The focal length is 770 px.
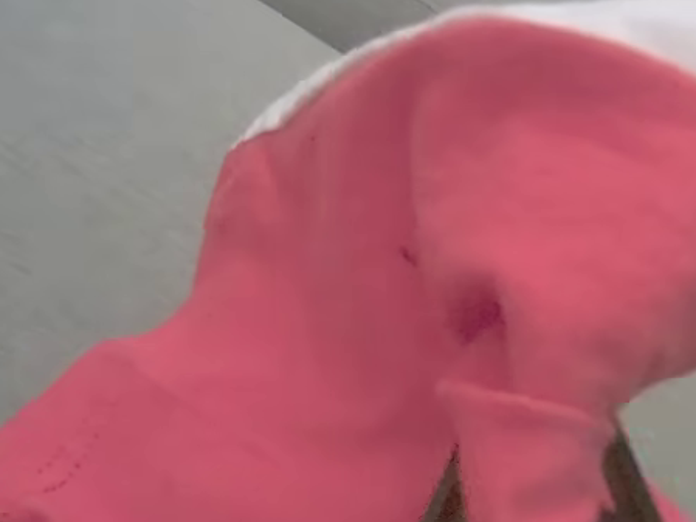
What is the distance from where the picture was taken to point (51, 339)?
21.8 centimetres

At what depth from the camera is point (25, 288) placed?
8.95 inches

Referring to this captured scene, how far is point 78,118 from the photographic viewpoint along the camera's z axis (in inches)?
11.07

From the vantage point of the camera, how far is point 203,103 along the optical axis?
308 millimetres

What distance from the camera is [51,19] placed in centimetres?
31.8

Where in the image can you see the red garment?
[203,479]

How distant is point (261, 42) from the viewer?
1.163 feet

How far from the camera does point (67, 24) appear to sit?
31.9 cm

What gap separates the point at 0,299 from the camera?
0.731 ft
